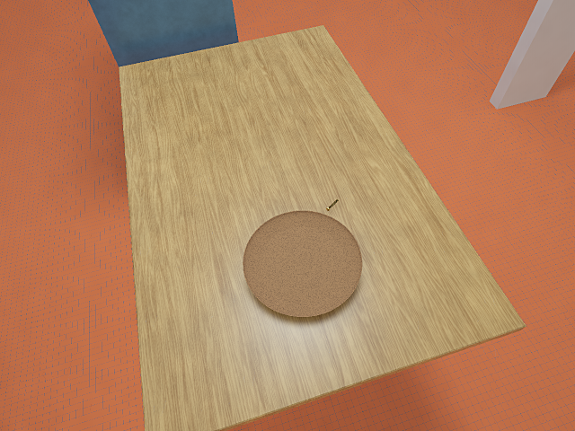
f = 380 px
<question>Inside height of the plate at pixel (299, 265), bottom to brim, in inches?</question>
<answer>0.6</answer>
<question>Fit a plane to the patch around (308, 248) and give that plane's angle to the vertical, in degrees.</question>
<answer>90</answer>
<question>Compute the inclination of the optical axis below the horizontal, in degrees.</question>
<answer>55</answer>
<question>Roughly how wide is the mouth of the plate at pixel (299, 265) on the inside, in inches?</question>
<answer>9.2</answer>
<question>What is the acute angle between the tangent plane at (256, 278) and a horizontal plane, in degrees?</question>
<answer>21</answer>
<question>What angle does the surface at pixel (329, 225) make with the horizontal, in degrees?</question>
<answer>25</answer>
